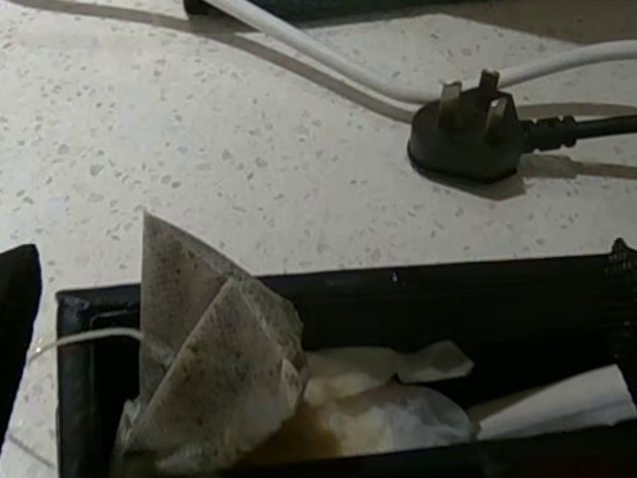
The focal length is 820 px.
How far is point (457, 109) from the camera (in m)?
0.28
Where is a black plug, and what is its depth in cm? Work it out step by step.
Position in the image: (468, 143)
Opposite edges: (409, 154), (518, 117)
Size in pixels = sqrt((518 - 409)^2 + (154 - 117)^2) = 115 px
Physical size: about 3.9 cm
Depth = focal length * physical size / size in pixels = 820 * 3.9 / 115 = 27.8 cm
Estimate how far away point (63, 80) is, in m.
0.30
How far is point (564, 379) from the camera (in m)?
0.18
